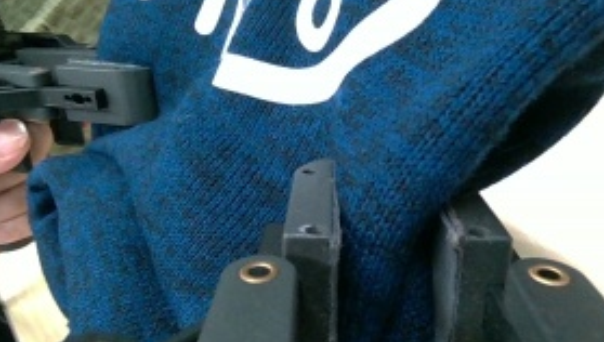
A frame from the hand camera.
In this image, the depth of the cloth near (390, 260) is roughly 8 cm.
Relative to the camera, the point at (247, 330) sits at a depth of 6 cm.
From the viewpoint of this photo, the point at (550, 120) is 9 cm away.
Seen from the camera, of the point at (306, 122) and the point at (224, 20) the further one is the point at (224, 20).
